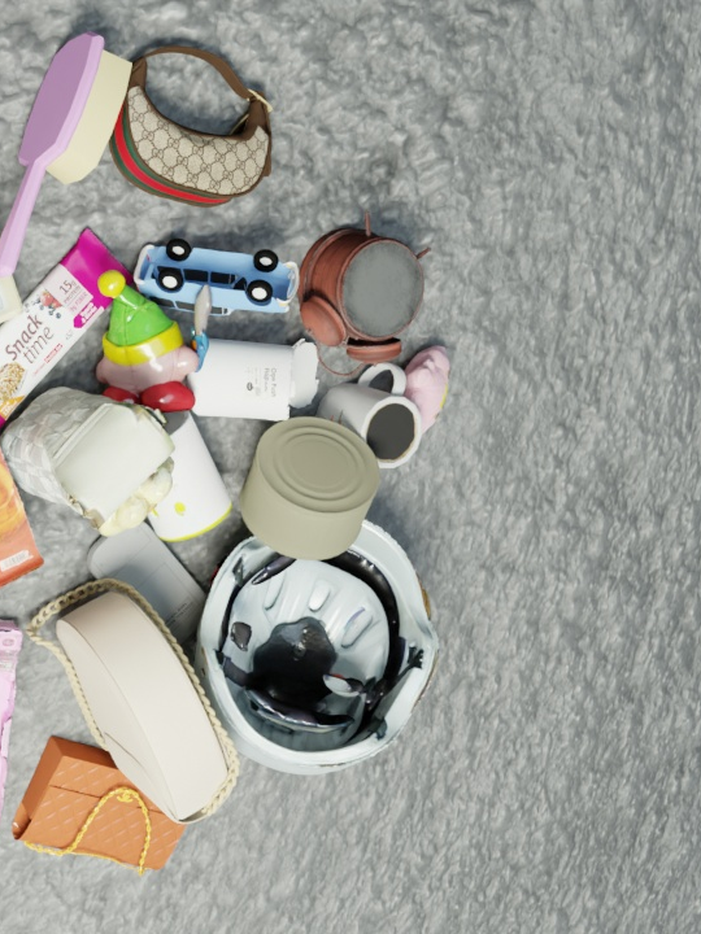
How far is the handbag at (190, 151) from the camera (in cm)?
111.3
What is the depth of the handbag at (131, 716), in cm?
113.0
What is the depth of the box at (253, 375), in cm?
119.5
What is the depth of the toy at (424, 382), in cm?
127.5
